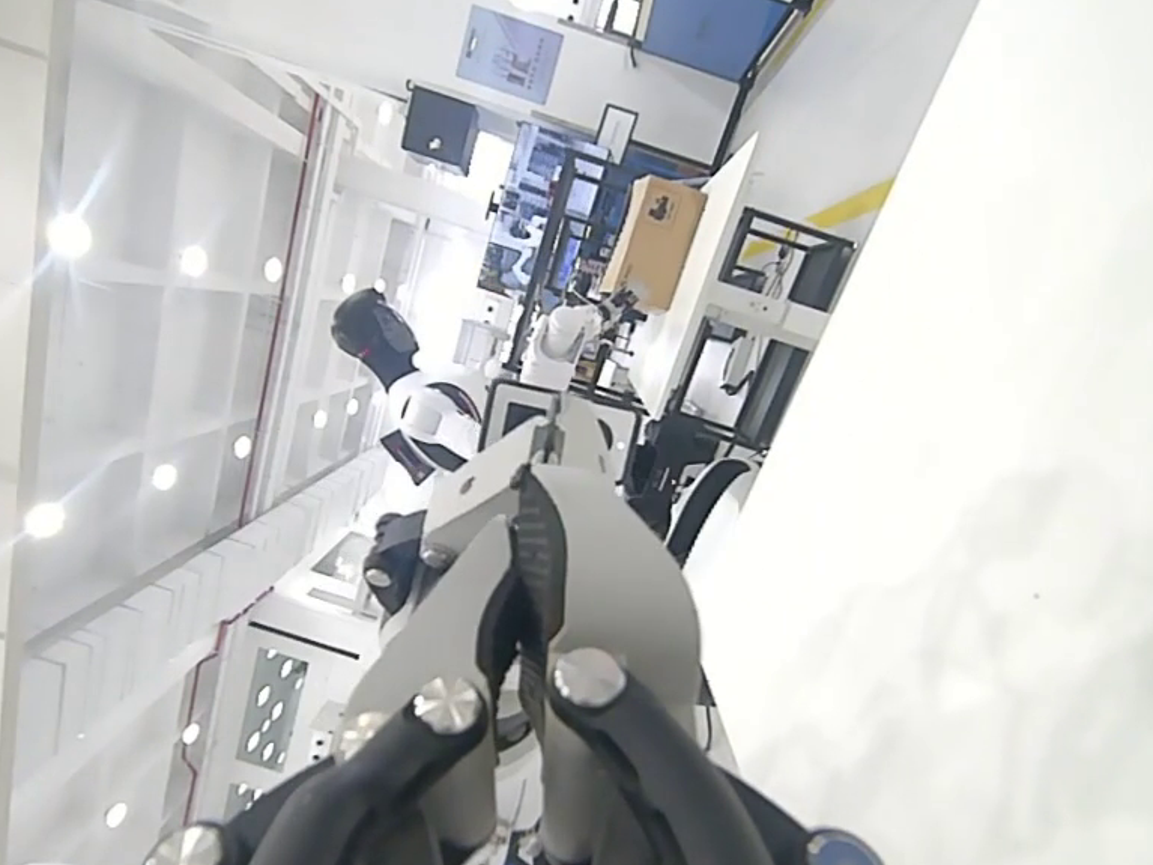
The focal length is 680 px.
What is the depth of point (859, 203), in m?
2.125
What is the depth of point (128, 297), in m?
4.216
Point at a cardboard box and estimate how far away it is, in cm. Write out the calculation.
Position in the image: (665, 212)
Opposite edges: (635, 301), (673, 183)
Span in pixels = √((673 - 635)² + (301 - 183)²) = 124 px
Real span ≈ 28.0 cm
Depth = focal length · real span / span in pixels = 680 · 28.0 / 124 = 153.5 cm
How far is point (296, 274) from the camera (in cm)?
540.0
